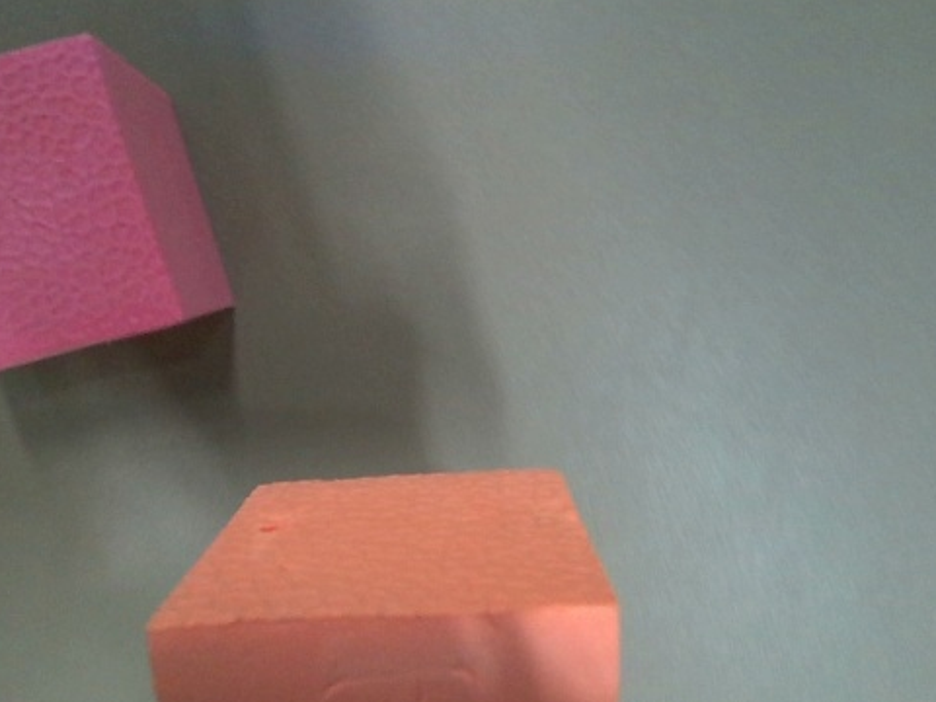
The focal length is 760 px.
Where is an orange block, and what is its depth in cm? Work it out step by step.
Position in the image: (387, 652)
Endpoints: (153, 662), (617, 662)
Size in pixels = 617 - 153 = 464 px
True size ≈ 5.8 cm
Distance = focal length * true size / size in pixels = 760 * 5.8 / 464 = 9.5 cm
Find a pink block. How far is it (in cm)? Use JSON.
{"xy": [22, 213], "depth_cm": 14.7}
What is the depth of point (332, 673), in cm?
9.3
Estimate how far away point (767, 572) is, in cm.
22.8
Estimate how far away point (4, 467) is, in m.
0.223
